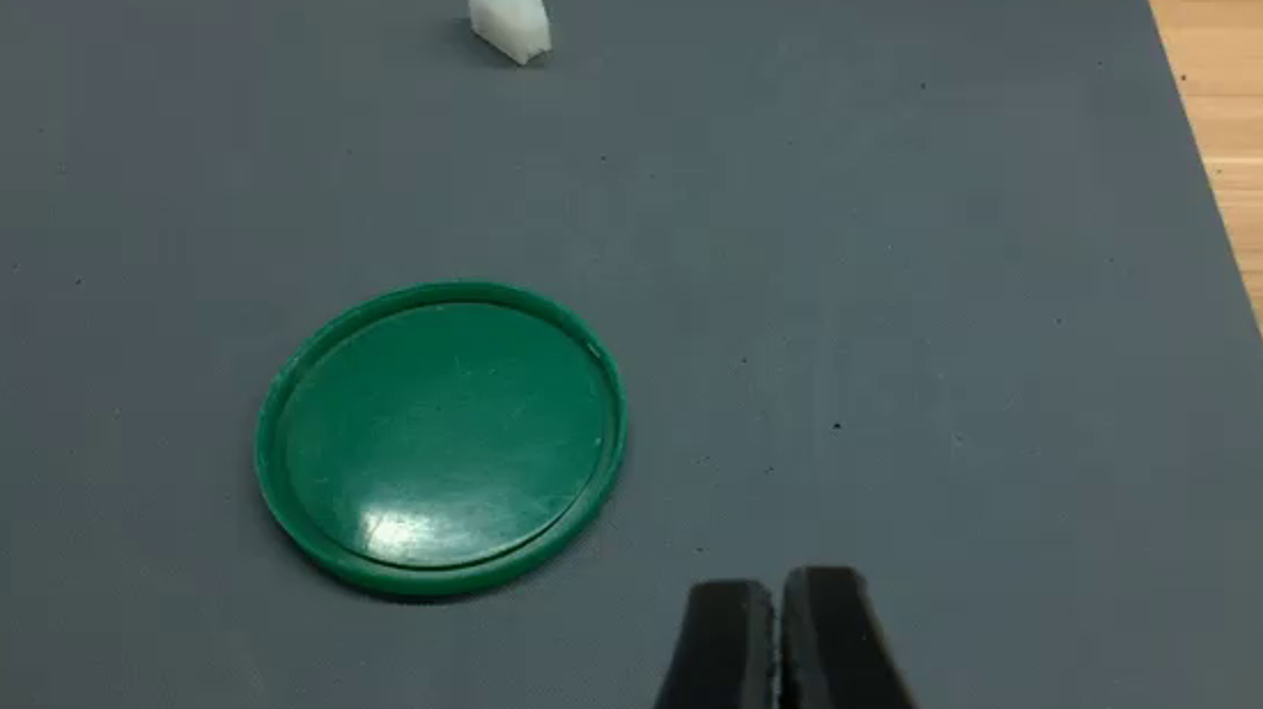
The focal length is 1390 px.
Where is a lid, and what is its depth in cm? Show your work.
Position in the image: (439, 434)
Edges: (256, 440), (625, 440)
Size in the image = 625 - 256 = 369 px
Physical size ≈ 8.5 cm
Depth = focal length * physical size / size in the image = 1390 * 8.5 / 369 = 32.0 cm
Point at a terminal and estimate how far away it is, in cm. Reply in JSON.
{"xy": [506, 8], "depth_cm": 41.6}
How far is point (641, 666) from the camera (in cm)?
29.5
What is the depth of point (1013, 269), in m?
0.36
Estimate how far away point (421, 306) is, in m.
0.35
